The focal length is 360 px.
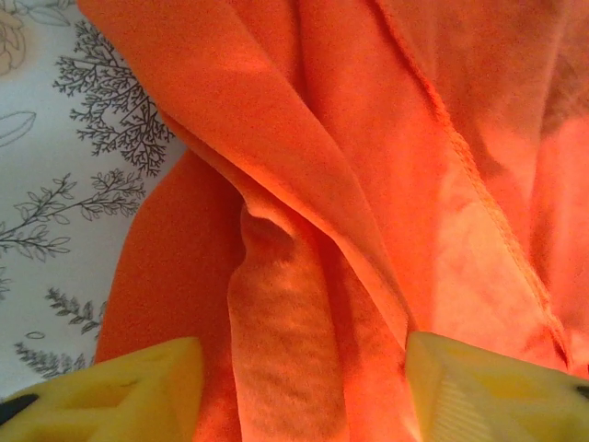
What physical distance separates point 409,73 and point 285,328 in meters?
0.100

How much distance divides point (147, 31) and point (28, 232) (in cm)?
8.1

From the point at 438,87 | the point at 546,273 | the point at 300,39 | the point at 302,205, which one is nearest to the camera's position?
the point at 302,205

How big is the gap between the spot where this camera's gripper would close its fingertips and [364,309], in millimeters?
22

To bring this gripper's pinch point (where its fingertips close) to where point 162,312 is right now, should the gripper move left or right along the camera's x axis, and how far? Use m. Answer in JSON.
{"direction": "left", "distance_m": 0.043}

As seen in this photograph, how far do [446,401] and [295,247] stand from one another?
0.048 metres

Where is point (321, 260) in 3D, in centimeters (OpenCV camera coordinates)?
(0.7, 1.1, 10.1)

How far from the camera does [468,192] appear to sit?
143 mm

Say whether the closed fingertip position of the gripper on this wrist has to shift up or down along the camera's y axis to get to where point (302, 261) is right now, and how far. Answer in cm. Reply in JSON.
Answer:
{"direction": "up", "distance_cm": 2.4}

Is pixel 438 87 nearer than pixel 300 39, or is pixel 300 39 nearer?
pixel 300 39

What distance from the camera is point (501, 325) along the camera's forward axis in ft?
0.506

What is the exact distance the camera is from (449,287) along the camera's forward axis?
149mm

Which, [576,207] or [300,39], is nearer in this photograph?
[300,39]

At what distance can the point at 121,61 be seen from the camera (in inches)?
5.14

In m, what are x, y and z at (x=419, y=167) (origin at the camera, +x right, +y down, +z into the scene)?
(0.046, -0.020, 0.134)

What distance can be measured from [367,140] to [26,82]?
117mm

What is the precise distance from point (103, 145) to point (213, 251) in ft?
0.195

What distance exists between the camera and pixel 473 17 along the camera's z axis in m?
0.146

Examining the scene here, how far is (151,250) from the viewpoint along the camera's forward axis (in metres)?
0.111

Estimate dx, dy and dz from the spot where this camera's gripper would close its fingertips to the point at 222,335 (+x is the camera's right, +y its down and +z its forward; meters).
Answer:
(-0.025, 0.000, 0.015)

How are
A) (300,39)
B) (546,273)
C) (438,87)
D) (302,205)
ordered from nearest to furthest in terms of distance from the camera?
(302,205) → (300,39) → (438,87) → (546,273)

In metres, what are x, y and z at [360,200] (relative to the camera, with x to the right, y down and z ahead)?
(0.016, -0.006, 0.093)

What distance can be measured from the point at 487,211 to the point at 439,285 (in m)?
0.036

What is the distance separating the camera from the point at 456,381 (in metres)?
0.066

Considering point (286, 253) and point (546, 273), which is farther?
point (546, 273)

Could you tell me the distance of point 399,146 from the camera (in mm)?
123

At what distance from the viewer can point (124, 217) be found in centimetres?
13.1
